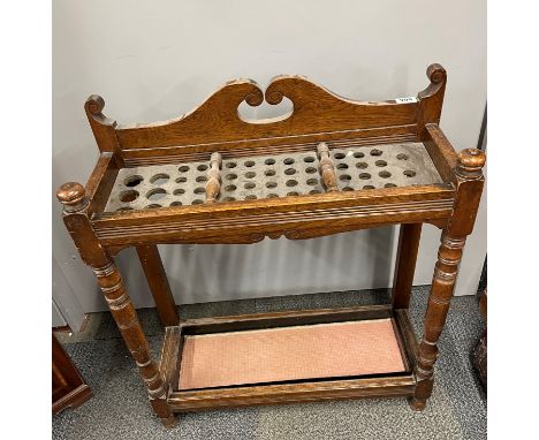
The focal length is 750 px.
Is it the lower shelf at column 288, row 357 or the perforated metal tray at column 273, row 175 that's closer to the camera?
The perforated metal tray.
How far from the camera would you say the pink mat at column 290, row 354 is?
1.86 metres.
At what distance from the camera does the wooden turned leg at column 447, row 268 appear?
1.48 metres.
